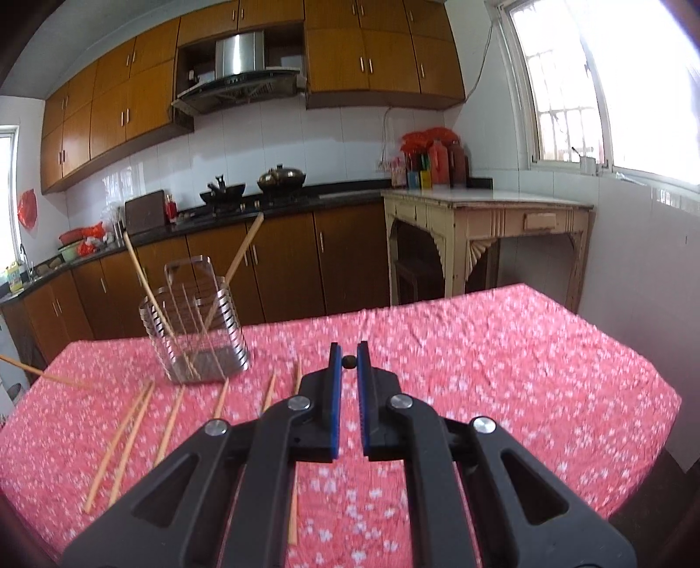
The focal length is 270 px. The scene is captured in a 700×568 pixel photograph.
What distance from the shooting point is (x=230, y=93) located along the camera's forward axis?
127.1cm

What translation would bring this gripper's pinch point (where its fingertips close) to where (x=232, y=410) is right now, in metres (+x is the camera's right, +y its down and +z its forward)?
(-0.147, 0.121, 0.160)

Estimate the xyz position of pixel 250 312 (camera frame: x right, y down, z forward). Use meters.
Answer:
(-0.597, 0.165, 1.540)

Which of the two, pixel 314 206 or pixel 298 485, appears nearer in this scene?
pixel 298 485

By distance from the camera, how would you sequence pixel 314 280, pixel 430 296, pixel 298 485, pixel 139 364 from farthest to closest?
pixel 314 280 > pixel 430 296 > pixel 139 364 > pixel 298 485

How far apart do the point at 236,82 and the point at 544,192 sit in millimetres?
1835

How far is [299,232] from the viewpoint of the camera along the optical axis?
1.42 m

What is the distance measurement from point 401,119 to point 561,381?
2104 mm

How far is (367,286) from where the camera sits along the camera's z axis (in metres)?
1.62

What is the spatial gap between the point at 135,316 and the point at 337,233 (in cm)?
146.3

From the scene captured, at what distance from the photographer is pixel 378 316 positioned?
1.627 ft

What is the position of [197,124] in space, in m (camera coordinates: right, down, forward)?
(-1.145, -1.217, 1.522)

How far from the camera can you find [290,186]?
1534 millimetres

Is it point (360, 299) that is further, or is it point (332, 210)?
point (360, 299)

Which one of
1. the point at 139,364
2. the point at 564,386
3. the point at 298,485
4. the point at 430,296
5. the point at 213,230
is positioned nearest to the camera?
the point at 298,485

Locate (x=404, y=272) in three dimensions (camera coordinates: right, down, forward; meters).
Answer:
(0.262, -0.059, 1.250)

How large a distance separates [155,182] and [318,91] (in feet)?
4.64

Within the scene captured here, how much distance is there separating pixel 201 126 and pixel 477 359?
7.187 feet

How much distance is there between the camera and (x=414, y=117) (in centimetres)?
180.5

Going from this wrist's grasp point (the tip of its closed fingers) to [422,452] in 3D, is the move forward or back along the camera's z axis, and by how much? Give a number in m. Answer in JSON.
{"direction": "back", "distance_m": 0.075}

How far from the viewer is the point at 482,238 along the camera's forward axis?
0.75 meters

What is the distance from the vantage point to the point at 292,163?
178.5 centimetres

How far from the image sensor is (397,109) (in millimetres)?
1762

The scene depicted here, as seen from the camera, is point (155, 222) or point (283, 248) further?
point (155, 222)

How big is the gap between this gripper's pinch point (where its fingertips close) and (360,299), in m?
1.52

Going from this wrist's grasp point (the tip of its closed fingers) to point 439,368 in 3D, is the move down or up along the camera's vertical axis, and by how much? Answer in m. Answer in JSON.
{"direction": "down", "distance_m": 0.078}

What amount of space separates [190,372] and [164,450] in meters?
0.13
